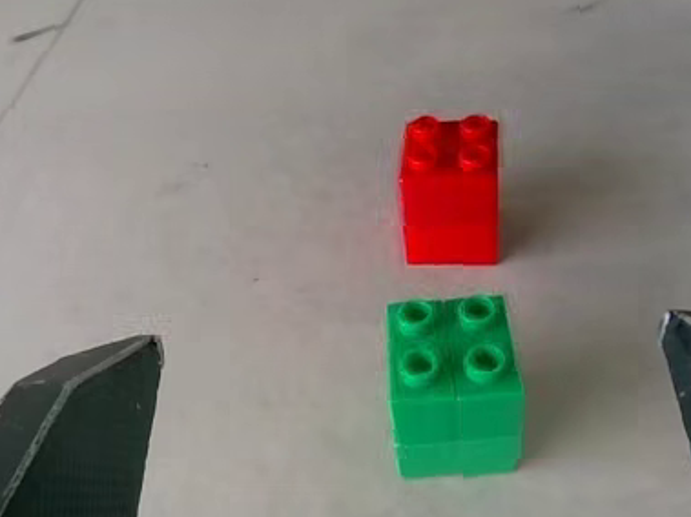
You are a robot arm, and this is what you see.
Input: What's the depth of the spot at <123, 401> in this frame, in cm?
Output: about 8.5 cm
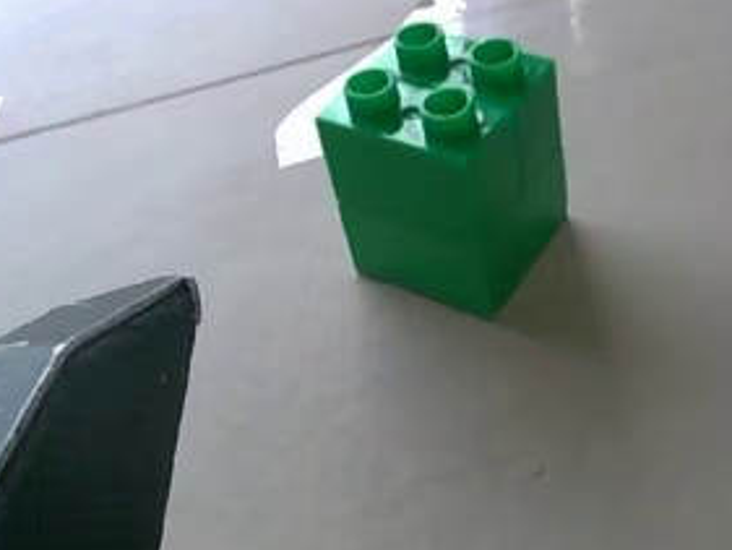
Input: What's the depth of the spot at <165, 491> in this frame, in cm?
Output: about 9.2 cm
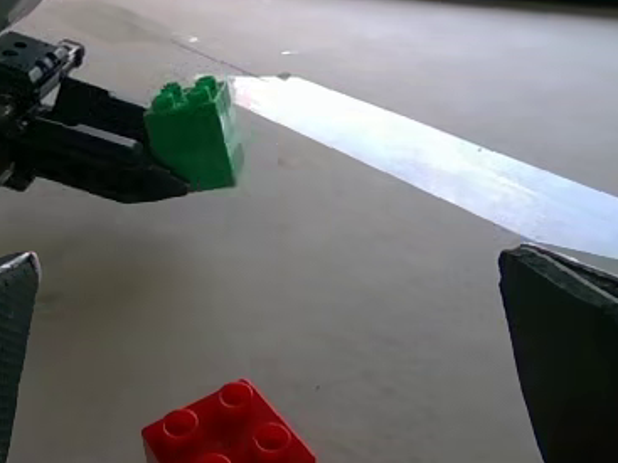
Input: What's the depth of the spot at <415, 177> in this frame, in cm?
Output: about 32.9 cm
